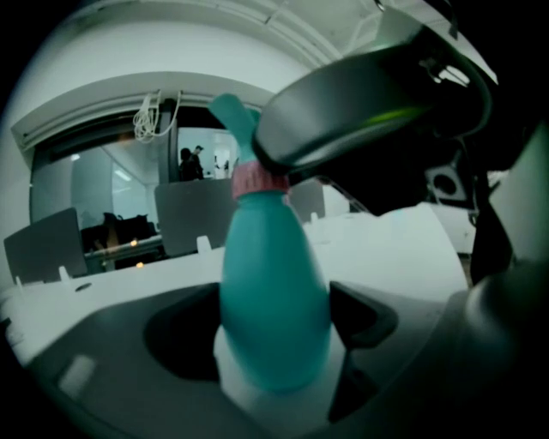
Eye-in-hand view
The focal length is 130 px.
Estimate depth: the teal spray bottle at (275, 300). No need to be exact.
6 centimetres.
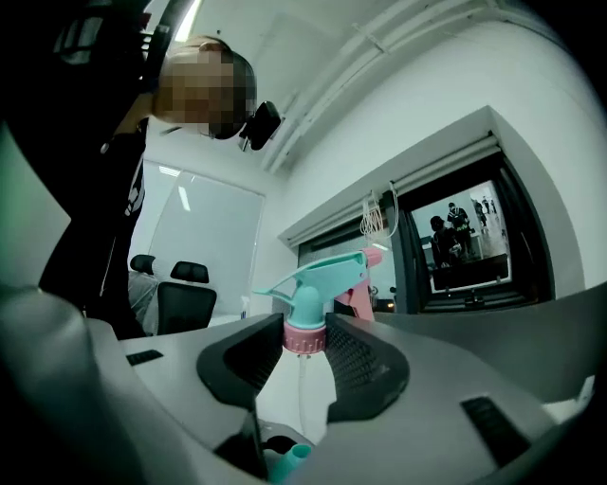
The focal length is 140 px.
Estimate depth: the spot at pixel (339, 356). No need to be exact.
8 centimetres.
